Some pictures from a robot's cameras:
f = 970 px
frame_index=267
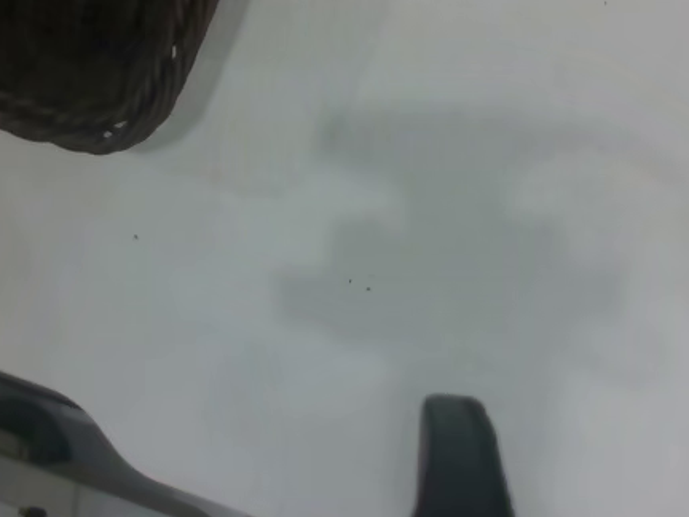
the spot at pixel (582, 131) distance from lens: 0.477m
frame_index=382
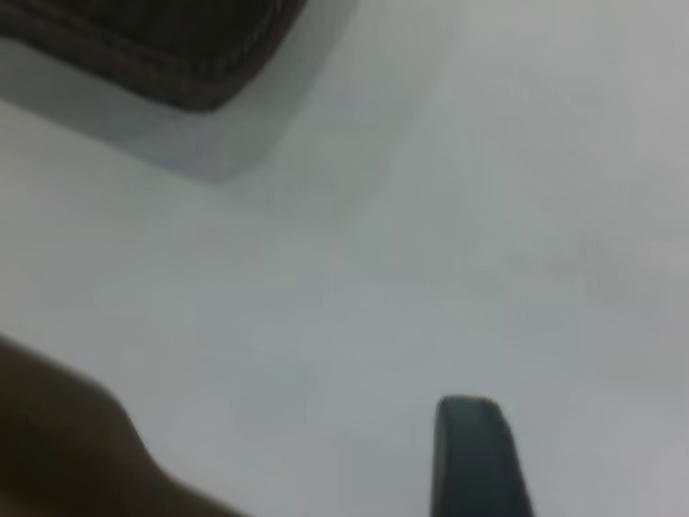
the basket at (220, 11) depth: 0.562m
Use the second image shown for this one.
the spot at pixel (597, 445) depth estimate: 0.495m
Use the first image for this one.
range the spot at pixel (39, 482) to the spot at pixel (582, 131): 0.576m
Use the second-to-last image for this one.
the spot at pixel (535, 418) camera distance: 0.490m
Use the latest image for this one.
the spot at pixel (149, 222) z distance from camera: 0.522m
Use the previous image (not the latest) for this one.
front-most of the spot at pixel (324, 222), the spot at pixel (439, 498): The spot at pixel (439, 498)
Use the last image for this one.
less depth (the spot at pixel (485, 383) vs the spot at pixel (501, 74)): The spot at pixel (485, 383)
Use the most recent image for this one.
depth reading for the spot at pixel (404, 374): 0.501m
